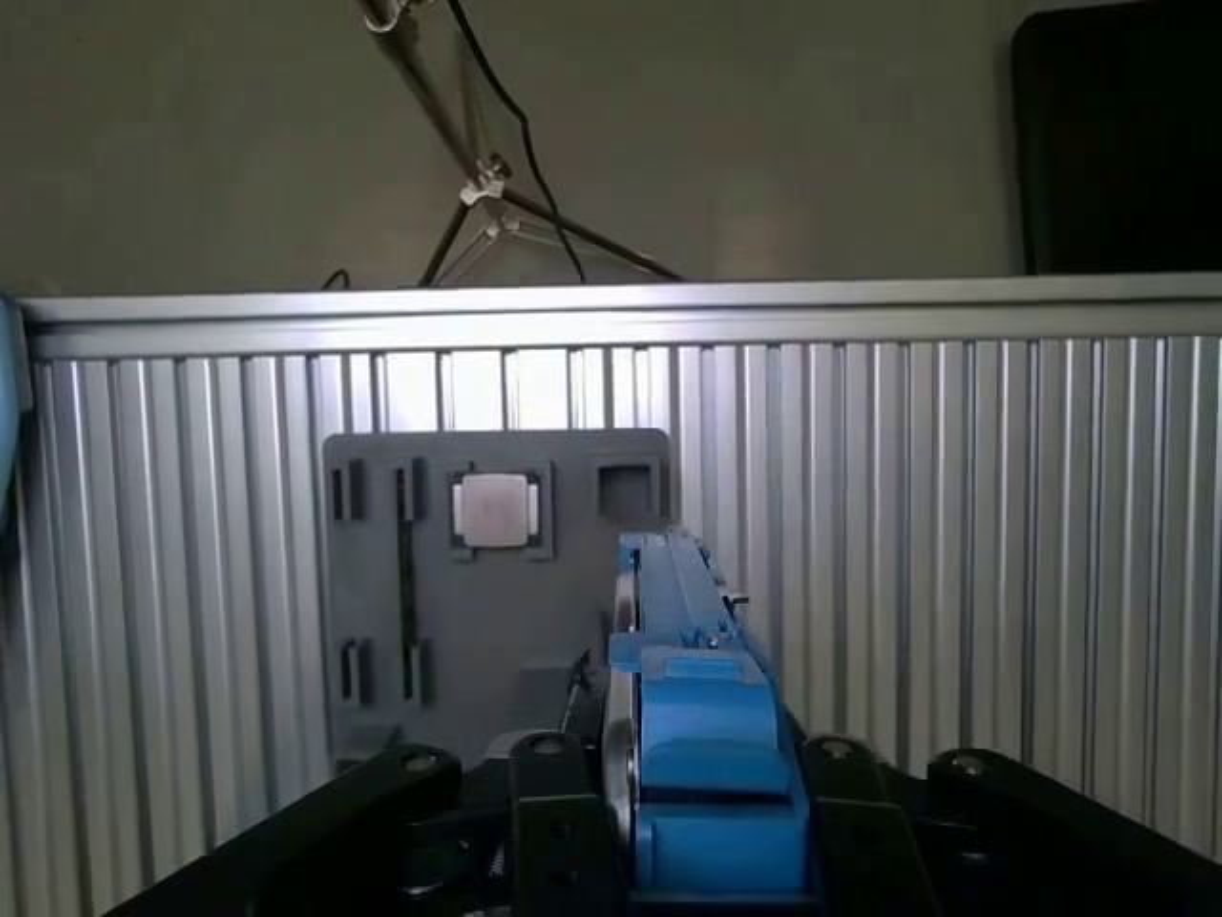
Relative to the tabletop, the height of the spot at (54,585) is 0.000 m.
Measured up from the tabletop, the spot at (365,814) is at 0.361 m.
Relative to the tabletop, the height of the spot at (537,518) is 0.021 m.
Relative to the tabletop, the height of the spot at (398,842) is 0.356 m.
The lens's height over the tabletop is 0.458 m.
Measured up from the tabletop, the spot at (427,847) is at 0.354 m.
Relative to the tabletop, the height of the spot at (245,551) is 0.000 m.
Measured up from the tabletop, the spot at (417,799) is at 0.354 m.
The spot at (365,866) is 0.361 m above the tabletop.
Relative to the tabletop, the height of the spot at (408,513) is 0.024 m.
